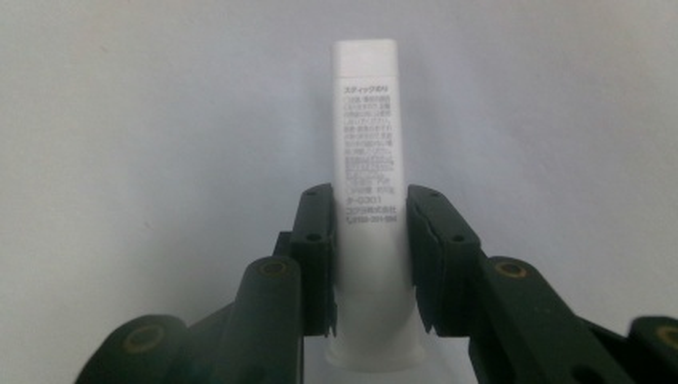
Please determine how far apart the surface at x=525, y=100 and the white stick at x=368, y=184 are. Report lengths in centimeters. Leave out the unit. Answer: 8.8
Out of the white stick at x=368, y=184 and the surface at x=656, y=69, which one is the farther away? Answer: surface at x=656, y=69
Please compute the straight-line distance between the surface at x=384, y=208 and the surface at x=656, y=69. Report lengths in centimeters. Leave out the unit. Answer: 13.1
